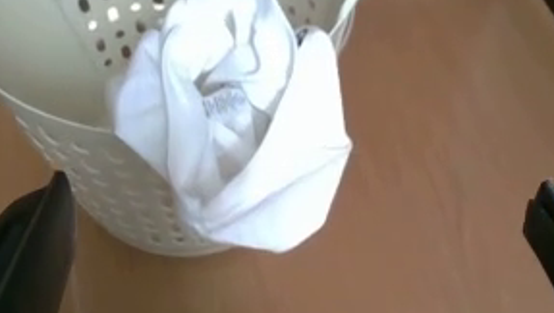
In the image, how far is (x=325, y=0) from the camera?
781 millimetres

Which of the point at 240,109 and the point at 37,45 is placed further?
the point at 37,45

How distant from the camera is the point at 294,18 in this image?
2.737 ft

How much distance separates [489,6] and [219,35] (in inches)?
27.87

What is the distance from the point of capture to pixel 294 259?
816 millimetres

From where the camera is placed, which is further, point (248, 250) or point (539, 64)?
point (539, 64)

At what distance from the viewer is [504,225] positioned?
0.85 m

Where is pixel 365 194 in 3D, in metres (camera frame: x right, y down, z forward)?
(0.123, 0.053, 0.881)

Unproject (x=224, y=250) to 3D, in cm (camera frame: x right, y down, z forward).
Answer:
(-6.8, 12.3, 82.4)

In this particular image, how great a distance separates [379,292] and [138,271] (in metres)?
0.31

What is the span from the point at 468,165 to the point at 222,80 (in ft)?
1.61

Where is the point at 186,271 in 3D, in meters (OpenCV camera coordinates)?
(-0.117, 0.149, 0.810)

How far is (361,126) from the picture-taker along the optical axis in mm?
950

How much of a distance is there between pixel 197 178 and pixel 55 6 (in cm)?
43.3

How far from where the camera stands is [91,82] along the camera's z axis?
2.911 feet

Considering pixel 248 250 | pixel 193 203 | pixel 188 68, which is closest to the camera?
pixel 193 203

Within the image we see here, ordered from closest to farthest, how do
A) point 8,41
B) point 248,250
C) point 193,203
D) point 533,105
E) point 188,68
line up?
point 193,203 < point 188,68 < point 8,41 < point 248,250 < point 533,105

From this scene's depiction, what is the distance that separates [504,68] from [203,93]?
0.64 m

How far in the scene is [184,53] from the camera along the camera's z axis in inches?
21.66

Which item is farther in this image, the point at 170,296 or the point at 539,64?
the point at 539,64

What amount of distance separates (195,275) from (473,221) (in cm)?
37.8

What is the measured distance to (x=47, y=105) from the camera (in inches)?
31.15

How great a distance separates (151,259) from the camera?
0.82 metres
